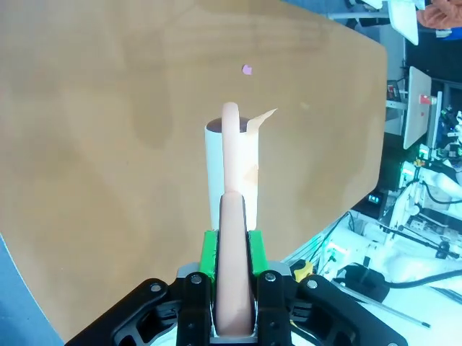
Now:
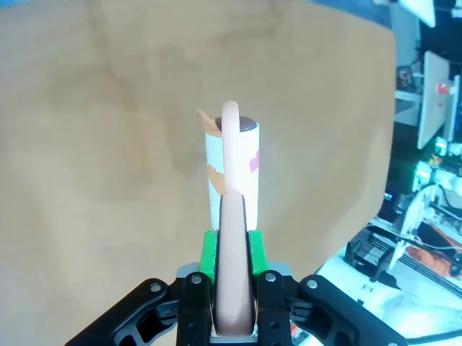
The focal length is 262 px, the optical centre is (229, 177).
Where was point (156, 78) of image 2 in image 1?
[274, 51]
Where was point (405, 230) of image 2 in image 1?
[393, 224]
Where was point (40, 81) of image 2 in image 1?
[223, 32]
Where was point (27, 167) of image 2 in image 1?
[207, 78]
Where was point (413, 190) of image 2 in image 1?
[400, 187]
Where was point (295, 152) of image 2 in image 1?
[329, 116]
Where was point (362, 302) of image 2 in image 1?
[368, 259]
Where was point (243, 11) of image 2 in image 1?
[310, 24]
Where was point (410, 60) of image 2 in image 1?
[396, 76]
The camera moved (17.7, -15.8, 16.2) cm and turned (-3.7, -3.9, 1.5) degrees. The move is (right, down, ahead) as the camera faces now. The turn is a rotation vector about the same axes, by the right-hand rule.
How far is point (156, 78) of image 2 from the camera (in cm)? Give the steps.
In image 1: (274, 51)
Lens distortion: too large to triangulate
Depth by eye ≈ 24.7 cm
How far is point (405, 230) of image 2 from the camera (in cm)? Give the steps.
In image 1: (393, 224)
Lens distortion: too large to triangulate
Depth by eye ≈ 156.8 cm
